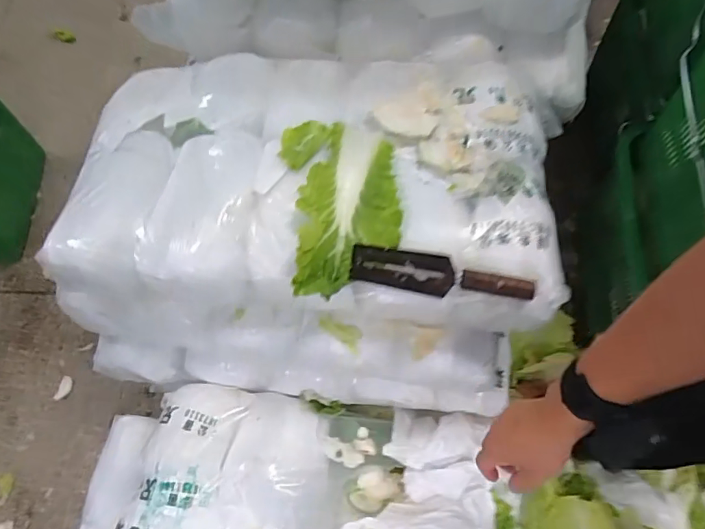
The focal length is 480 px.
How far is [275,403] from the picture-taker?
92.4 cm

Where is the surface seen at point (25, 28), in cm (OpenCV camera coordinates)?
(-93.1, -67.2, 135.5)

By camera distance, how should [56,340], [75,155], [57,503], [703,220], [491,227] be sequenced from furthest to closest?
[75,155] → [56,340] → [57,503] → [703,220] → [491,227]

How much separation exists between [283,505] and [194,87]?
0.742 metres

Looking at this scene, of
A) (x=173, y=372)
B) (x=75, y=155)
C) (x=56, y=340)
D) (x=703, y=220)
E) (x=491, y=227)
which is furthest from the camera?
(x=75, y=155)

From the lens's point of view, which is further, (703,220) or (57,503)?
(57,503)

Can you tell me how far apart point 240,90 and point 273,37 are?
5.15 inches

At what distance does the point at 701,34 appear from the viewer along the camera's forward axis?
741 millimetres

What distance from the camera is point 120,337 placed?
3.001 ft

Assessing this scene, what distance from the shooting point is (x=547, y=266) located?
2.204ft

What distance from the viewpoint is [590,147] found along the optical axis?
3.960ft

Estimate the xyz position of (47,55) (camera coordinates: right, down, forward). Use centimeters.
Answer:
(-89.2, -61.0, 139.2)

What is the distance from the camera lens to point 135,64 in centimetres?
144.4

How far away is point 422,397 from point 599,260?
1.594 ft

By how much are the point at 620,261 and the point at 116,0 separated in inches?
63.86

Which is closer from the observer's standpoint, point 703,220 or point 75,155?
point 703,220

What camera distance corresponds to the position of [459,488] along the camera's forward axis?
0.877 metres

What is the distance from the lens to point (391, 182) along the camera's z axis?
70.6 centimetres

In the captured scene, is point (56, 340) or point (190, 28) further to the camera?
point (56, 340)

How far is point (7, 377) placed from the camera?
1.139 meters

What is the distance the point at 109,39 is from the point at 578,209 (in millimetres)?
1433

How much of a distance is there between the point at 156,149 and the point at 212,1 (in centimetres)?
26.3

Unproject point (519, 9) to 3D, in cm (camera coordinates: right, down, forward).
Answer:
(27.1, -41.3, 78.6)
